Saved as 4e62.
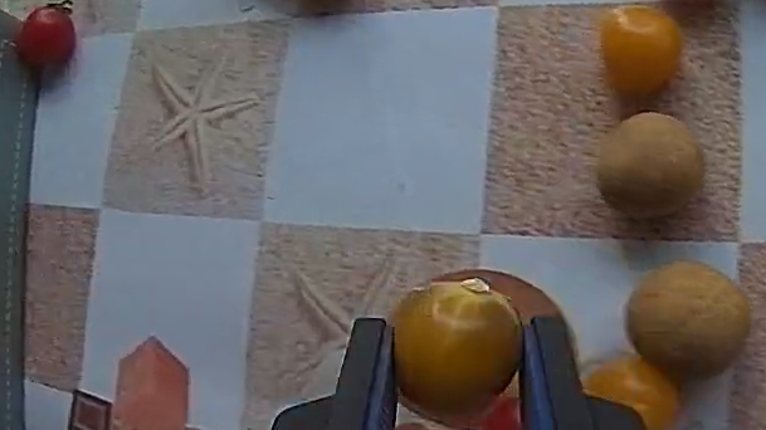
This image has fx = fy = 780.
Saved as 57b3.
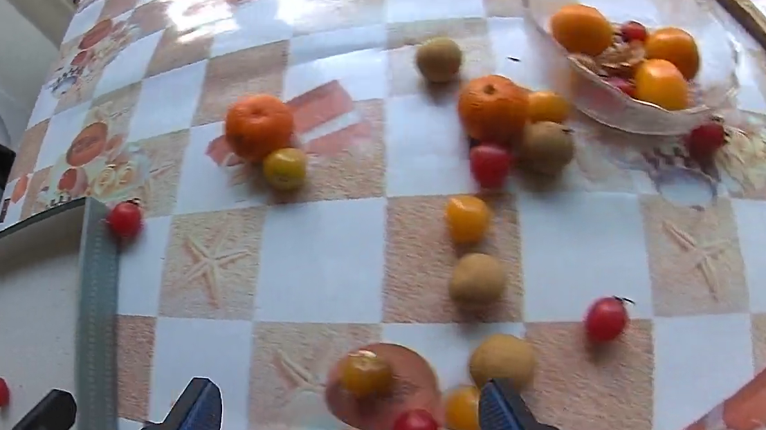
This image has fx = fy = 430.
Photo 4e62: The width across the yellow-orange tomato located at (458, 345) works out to 2 centimeters.
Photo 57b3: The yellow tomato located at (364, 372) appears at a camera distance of 17 centimeters.
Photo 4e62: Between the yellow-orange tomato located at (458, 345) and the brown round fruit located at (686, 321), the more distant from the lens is the brown round fruit.
